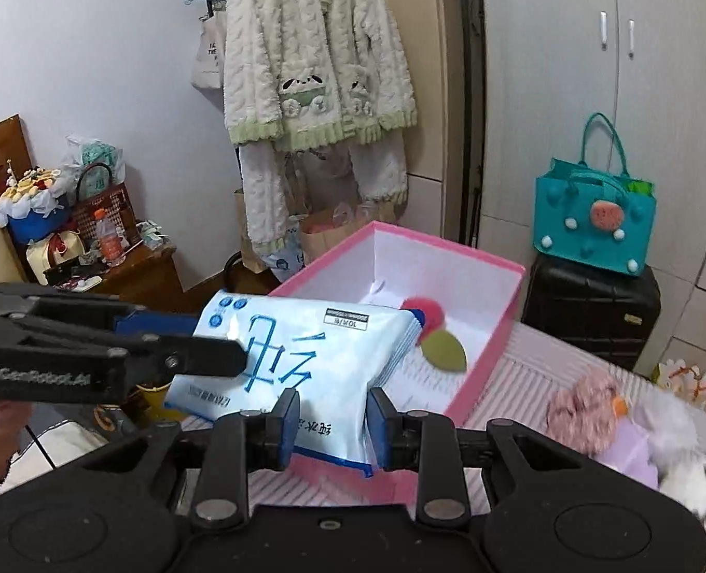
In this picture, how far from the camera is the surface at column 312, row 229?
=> 132.2cm
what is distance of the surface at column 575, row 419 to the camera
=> 30.4cm
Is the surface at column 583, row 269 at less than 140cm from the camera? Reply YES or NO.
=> YES
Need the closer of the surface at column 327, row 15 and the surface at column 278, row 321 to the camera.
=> the surface at column 278, row 321
